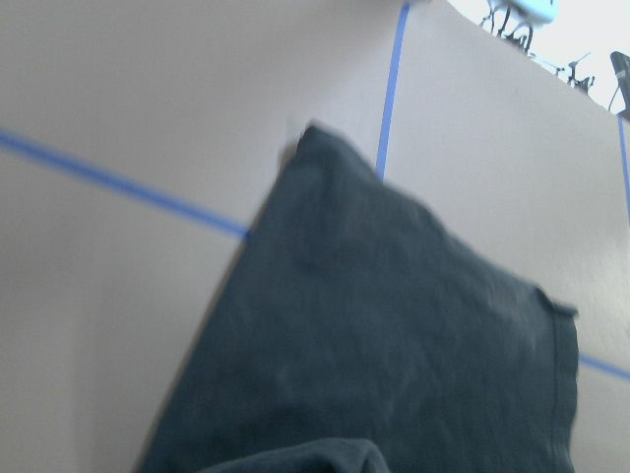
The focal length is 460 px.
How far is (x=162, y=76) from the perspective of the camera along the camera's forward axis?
0.372 m

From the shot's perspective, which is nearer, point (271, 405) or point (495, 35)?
point (271, 405)

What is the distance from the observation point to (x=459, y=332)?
0.417 metres

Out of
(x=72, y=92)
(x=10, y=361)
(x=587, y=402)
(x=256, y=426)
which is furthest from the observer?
(x=587, y=402)

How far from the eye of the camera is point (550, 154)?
0.585 metres

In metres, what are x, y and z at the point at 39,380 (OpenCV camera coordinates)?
(-0.162, 0.084, 0.269)

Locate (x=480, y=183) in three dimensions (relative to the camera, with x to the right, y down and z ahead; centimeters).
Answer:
(18.3, -6.1, 50.6)

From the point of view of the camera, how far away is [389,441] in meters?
0.354

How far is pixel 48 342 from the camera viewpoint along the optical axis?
10.89 inches

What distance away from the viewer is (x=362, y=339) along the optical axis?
0.373 metres

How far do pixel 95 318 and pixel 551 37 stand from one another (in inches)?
37.73

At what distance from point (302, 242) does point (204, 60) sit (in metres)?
0.180

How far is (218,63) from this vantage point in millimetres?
401

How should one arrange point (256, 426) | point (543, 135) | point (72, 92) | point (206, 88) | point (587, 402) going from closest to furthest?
point (256, 426)
point (72, 92)
point (206, 88)
point (587, 402)
point (543, 135)

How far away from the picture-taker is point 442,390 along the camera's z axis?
390mm

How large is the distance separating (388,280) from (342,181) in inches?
3.83

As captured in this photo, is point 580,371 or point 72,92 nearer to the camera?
point 72,92

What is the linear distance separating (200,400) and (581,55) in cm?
99.3

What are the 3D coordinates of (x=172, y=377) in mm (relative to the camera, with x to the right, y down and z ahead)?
(-94, 91, 302)

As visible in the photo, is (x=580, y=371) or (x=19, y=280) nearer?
(x=19, y=280)

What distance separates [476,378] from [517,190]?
0.771 ft

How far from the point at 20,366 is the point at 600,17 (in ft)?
4.092

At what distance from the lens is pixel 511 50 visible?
0.620 metres
